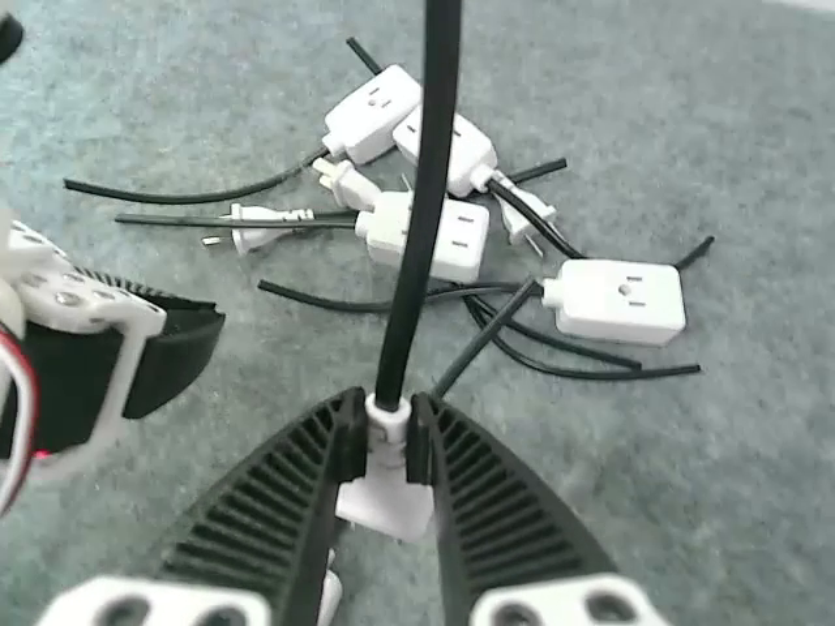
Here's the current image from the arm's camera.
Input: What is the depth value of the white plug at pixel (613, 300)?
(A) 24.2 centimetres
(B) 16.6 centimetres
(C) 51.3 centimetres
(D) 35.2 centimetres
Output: A
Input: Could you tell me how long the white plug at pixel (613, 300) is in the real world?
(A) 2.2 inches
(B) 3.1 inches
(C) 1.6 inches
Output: A
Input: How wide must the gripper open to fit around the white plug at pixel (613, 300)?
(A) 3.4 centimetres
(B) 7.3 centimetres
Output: A
